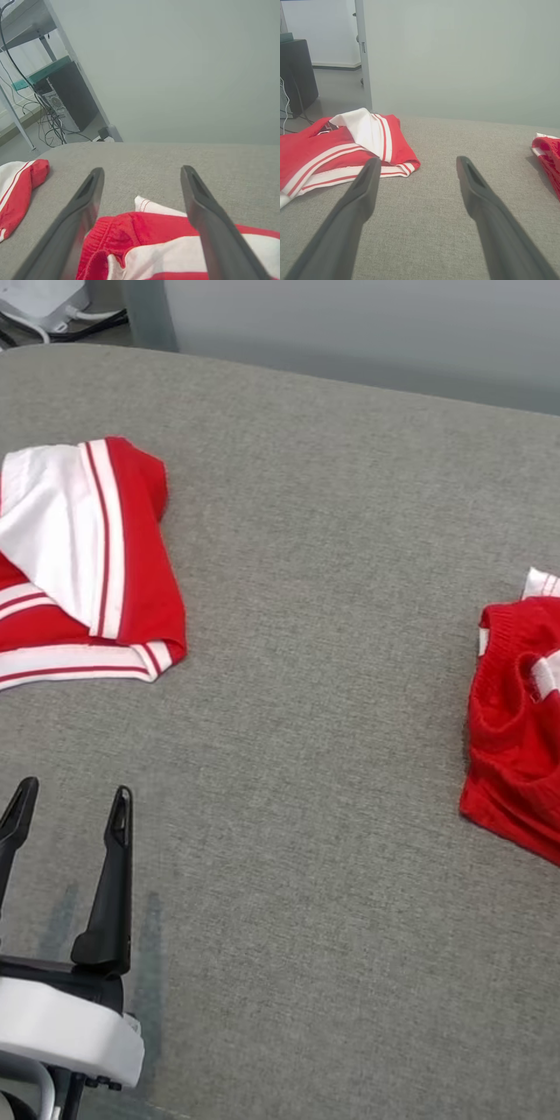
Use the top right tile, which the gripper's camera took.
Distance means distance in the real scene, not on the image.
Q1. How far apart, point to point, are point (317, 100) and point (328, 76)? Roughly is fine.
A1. Around 70 centimetres.

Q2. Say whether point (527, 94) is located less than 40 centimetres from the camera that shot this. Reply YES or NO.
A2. NO.

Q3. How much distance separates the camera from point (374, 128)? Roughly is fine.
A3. Around 32 centimetres.

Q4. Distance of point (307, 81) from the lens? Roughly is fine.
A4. Around 132 centimetres.

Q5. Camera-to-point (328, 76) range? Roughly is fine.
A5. Around 212 centimetres.

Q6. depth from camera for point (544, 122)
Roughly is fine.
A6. Around 71 centimetres.

